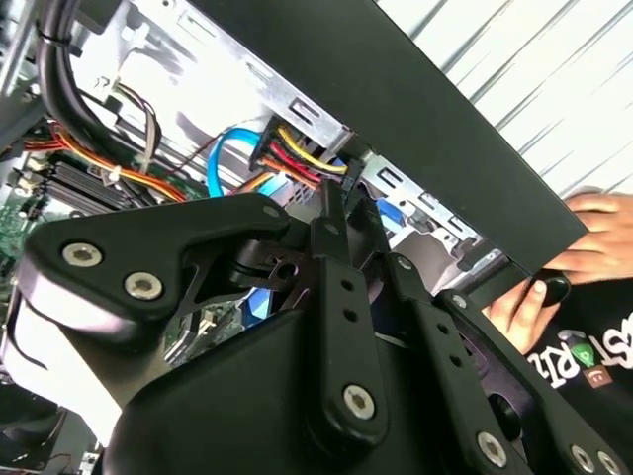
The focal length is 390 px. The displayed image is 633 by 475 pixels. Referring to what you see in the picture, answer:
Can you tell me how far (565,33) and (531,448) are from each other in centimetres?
33.4

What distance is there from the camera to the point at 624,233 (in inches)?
15.35

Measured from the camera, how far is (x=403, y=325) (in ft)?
0.33

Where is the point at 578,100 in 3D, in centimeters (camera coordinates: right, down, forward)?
(22.8, -11.7, 33.7)

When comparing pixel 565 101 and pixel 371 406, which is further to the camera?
pixel 565 101

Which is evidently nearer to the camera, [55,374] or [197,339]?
[55,374]

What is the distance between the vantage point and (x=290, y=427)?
62mm

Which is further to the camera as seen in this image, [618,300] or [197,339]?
[618,300]

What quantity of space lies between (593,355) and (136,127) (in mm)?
650

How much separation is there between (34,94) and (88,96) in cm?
2.9

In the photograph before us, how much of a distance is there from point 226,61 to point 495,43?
25.9cm

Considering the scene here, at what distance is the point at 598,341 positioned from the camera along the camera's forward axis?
0.56m

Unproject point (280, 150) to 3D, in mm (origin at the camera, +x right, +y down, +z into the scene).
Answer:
(-15, -36, 169)

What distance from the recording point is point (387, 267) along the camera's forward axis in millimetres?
120

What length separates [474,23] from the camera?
29.3 centimetres

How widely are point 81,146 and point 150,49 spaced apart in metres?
0.10

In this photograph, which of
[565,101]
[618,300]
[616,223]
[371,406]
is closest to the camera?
[371,406]

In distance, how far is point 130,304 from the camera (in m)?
0.07

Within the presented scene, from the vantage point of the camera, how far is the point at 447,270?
234 millimetres

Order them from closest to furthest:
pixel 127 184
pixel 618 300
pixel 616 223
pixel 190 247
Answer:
1. pixel 190 247
2. pixel 127 184
3. pixel 616 223
4. pixel 618 300

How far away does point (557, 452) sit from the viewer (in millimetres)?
76

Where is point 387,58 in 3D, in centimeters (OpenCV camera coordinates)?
(2.4, -6.0, 13.3)
